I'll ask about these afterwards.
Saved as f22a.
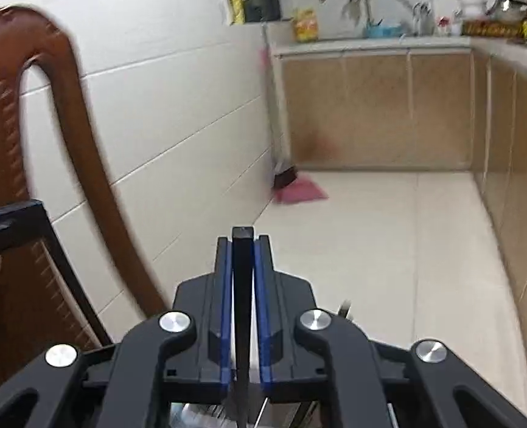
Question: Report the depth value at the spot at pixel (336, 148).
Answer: About 88.6 in.

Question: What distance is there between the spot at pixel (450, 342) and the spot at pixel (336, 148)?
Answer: My estimate is 58.3 in.

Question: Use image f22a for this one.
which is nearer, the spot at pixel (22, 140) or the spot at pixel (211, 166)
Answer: The spot at pixel (22, 140), it seems.

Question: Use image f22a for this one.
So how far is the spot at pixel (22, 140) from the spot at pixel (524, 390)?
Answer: roughly 48.2 in

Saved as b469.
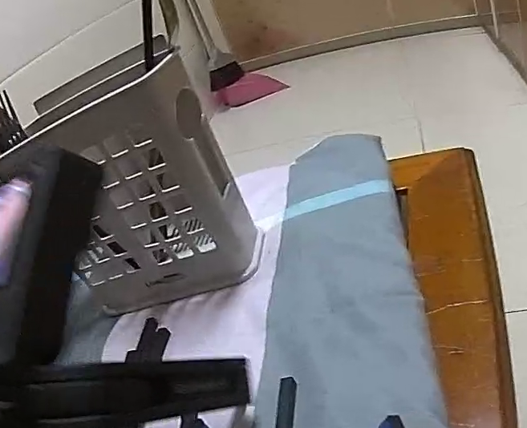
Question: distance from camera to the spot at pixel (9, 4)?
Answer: Somewhere near 39.5 in.

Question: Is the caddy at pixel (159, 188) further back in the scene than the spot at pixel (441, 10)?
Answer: No.

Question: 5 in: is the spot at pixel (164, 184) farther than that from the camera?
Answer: Yes.

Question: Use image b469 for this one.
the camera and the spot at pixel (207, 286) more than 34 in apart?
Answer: No.

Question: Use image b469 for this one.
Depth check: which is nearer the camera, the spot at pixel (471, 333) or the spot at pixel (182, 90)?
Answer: Looks like the spot at pixel (471, 333).

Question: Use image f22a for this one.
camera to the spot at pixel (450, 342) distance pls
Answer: About 40.2 in.

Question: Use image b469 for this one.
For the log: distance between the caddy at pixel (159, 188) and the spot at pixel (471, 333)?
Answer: My estimate is 7.9 in.

